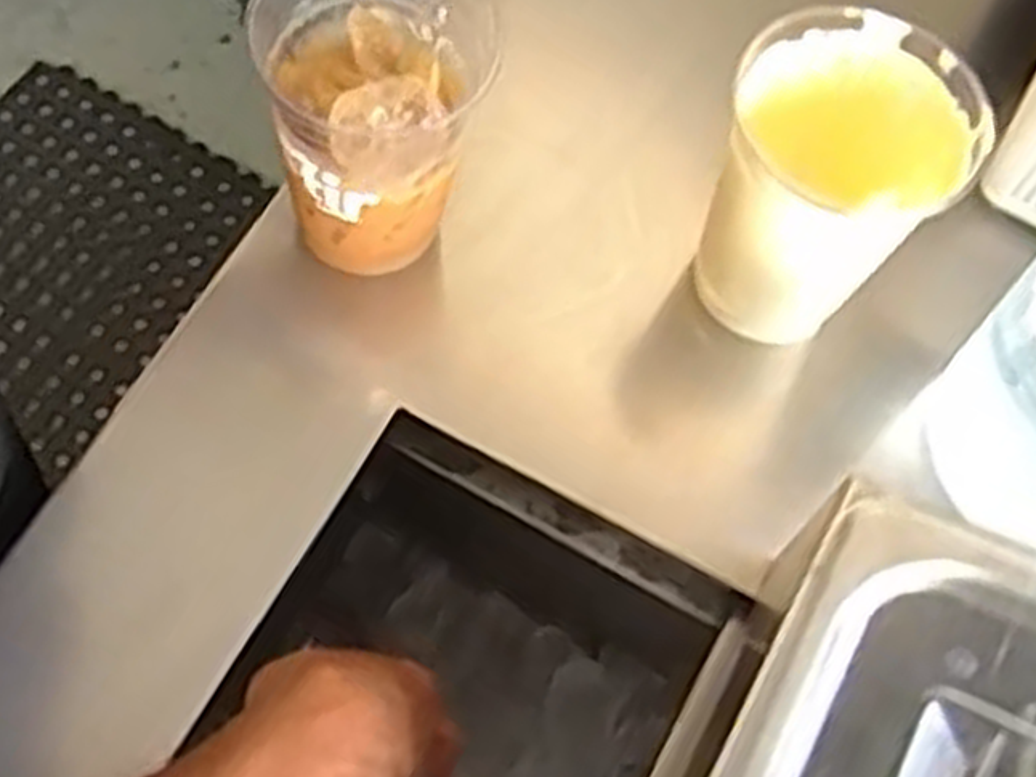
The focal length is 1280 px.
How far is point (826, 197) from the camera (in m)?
0.482
